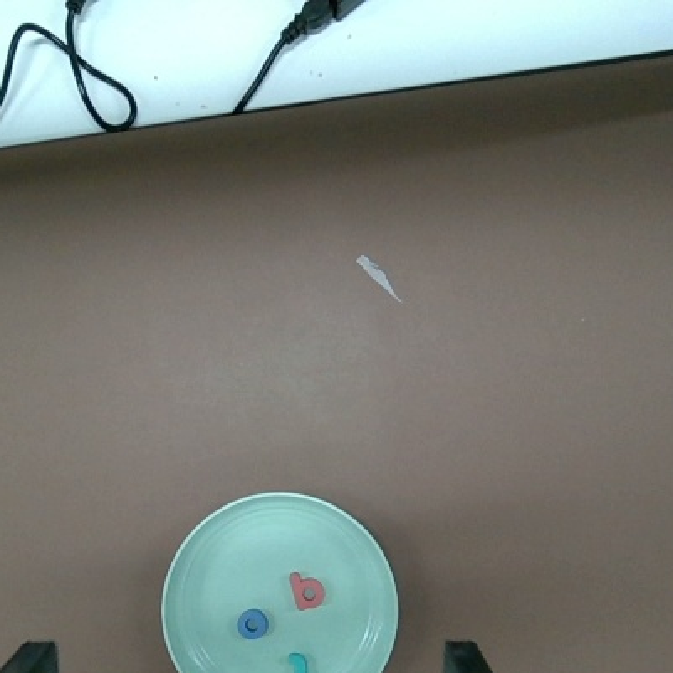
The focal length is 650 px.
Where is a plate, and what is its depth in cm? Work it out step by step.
Position in the image: (279, 594)
Edge pixels: (163, 611), (396, 611)
Apparent size = 396 - 163 = 233 px
Real size ~ 19.5 cm
Depth = focal length * real size / apparent size = 650 * 19.5 / 233 = 54.4 cm
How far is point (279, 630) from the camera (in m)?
0.558
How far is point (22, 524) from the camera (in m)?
0.570
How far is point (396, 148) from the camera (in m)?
0.579
